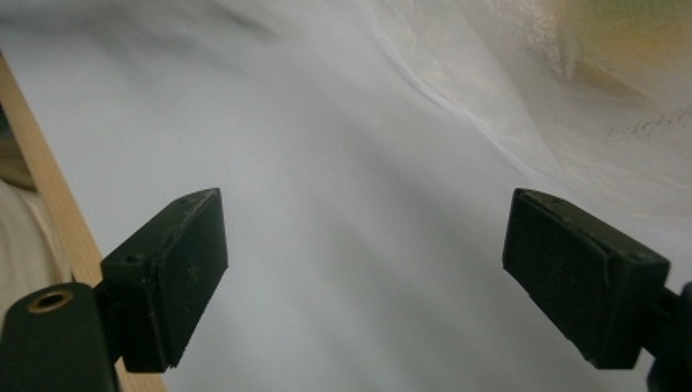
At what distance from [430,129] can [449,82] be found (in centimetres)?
4.0

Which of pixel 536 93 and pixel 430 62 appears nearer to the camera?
pixel 536 93

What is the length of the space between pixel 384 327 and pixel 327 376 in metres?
0.029

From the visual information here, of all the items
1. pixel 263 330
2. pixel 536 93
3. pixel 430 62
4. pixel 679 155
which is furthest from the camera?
pixel 430 62

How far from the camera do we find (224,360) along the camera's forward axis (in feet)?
0.461

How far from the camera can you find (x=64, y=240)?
0.593 feet

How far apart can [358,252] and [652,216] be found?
0.130 m

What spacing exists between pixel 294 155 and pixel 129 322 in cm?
13.8

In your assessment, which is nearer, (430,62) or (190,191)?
(190,191)

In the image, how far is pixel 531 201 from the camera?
3.38 inches

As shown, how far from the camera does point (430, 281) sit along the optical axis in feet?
0.492

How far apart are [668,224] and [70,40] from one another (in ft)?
1.317

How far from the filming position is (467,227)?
0.162 meters

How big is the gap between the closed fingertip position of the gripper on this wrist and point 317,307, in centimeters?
5.8

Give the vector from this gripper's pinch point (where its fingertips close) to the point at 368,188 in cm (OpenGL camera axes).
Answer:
(0.3, 1.0, -6.6)

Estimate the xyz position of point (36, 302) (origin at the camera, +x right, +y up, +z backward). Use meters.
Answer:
(-0.053, -0.018, -0.060)

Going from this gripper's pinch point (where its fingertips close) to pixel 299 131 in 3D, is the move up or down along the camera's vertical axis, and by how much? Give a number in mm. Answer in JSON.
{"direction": "up", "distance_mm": 43}

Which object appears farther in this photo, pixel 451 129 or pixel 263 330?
pixel 451 129

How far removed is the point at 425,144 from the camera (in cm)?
19.1

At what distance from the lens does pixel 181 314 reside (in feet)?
0.237

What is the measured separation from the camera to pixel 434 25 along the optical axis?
245 mm

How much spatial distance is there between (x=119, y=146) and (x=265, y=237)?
11.5cm

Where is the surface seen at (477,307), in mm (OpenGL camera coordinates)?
(53, -45, -142)

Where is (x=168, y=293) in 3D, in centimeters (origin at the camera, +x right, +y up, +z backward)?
(-3.4, -1.9, -6.8)

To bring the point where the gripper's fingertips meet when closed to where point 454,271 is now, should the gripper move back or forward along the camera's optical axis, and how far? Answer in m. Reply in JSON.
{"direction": "forward", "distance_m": 0.039}

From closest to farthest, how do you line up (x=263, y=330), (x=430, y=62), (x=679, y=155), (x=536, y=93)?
(x=263, y=330)
(x=679, y=155)
(x=536, y=93)
(x=430, y=62)

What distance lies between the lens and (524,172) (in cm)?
17.4
